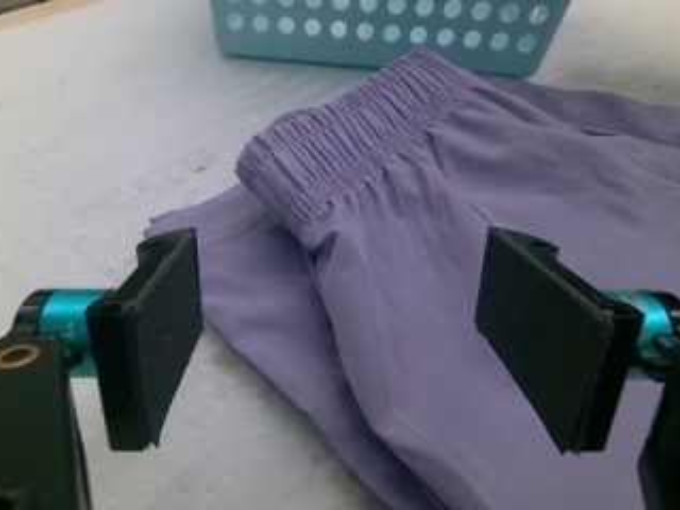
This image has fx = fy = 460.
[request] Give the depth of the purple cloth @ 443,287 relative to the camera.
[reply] Around 168 mm.
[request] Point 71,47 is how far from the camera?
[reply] Around 279 mm.
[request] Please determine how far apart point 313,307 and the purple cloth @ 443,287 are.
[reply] Around 48 mm.
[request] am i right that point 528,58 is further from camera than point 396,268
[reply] Yes.
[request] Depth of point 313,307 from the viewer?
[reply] Around 156 mm.
